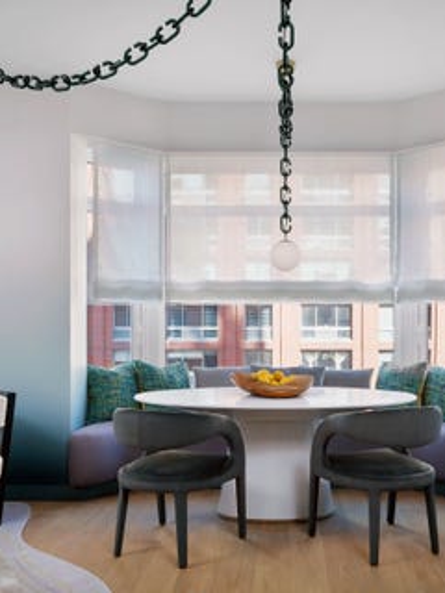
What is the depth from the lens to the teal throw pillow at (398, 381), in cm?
513.7
